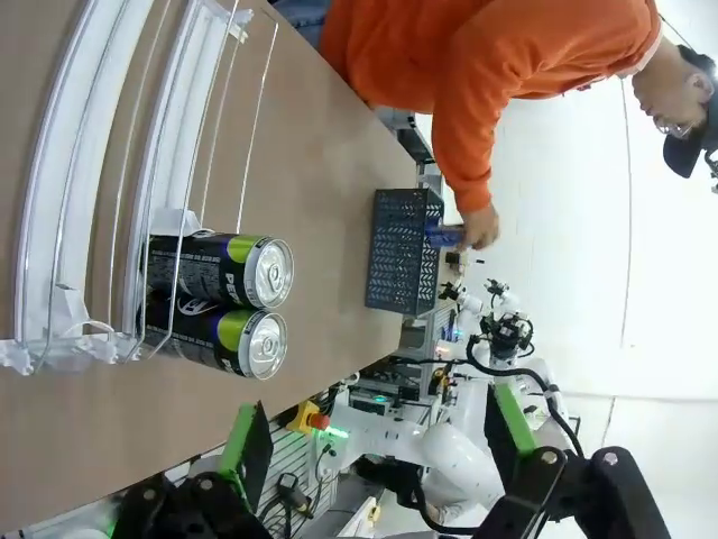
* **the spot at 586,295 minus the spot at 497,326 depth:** 2.89 meters
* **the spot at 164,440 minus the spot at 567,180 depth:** -3.66 meters
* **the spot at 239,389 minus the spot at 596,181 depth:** -3.39 meters
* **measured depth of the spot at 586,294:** 4.00 meters
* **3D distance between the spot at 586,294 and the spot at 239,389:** 4.38 meters
